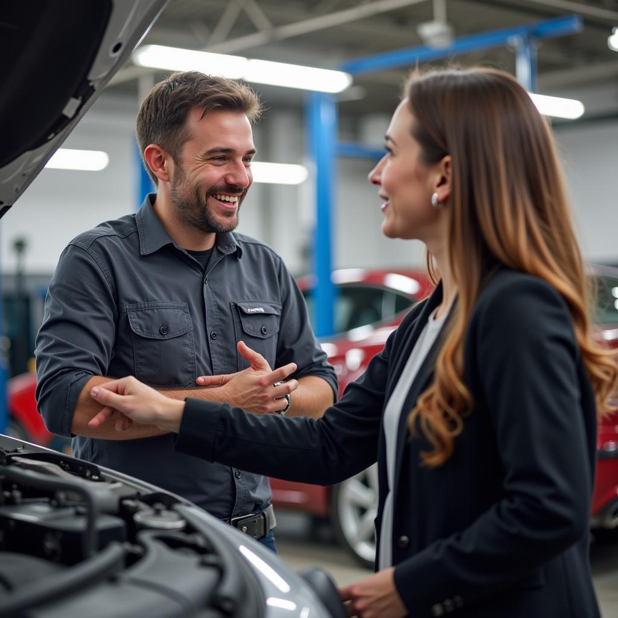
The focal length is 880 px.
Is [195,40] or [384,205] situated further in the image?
[195,40]

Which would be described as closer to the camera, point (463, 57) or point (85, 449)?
point (85, 449)

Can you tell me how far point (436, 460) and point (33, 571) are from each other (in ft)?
2.02

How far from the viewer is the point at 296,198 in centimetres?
1677

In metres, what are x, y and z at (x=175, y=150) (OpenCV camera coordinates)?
(-0.35, -0.41, 2.29)

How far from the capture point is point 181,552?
1.30 m

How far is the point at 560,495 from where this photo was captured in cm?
128

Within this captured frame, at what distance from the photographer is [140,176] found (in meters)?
9.18

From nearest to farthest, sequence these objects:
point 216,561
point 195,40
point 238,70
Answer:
point 216,561 → point 238,70 → point 195,40

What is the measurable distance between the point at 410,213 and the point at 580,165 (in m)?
15.2

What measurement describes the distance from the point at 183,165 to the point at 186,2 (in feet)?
31.0

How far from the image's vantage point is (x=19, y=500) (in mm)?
1446

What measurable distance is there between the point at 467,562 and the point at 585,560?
0.85 feet

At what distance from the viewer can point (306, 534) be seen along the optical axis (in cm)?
553

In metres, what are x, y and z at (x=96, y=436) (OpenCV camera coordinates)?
(-0.48, 0.29, 1.99)

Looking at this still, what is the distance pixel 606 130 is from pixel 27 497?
607 inches

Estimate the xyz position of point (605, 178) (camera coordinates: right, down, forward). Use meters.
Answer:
(5.23, -2.29, 15.46)

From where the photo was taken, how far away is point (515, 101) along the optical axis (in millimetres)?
1455

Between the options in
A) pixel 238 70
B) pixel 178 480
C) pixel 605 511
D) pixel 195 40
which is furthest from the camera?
pixel 195 40

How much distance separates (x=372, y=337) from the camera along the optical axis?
189 inches

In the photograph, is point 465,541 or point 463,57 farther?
point 463,57

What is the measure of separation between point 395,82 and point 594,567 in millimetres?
11648

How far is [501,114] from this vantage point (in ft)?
4.71
